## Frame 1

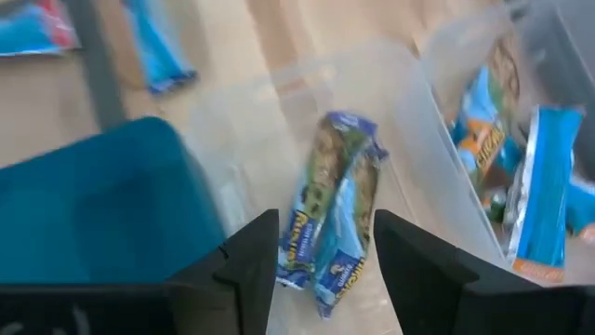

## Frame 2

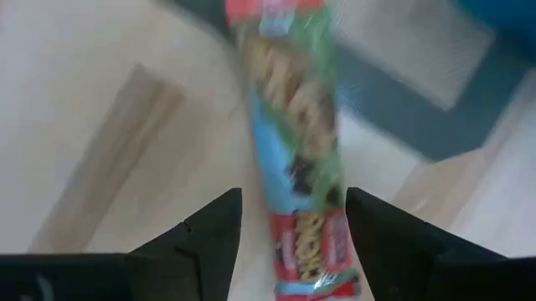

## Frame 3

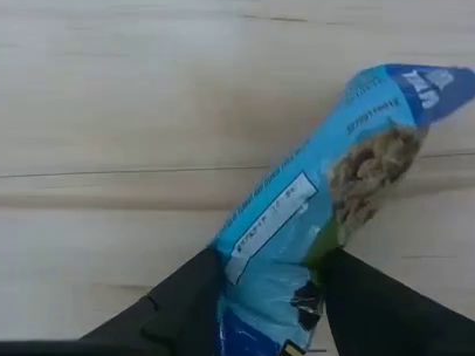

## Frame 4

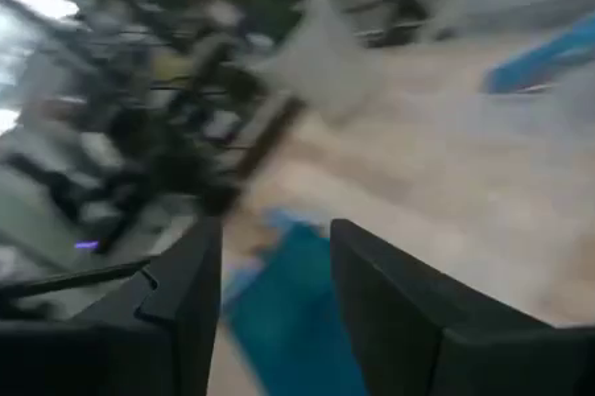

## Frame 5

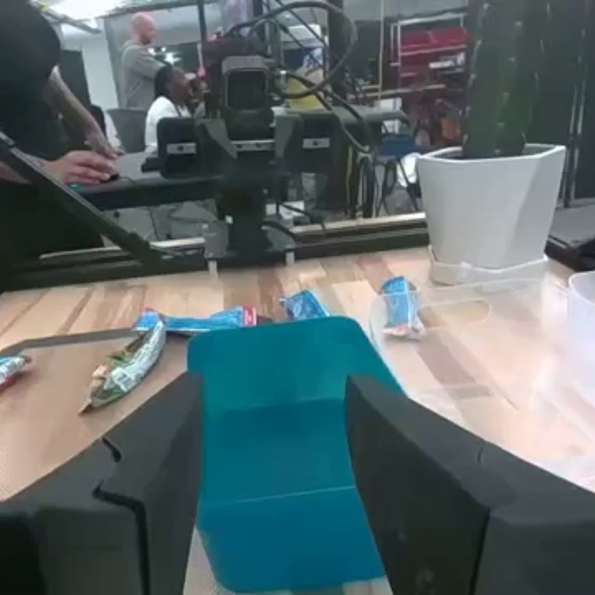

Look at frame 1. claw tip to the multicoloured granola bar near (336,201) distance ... 11 cm
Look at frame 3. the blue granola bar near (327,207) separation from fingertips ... 3 cm
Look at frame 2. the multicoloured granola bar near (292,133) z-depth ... 11 cm
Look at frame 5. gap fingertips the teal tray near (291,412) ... 32 cm
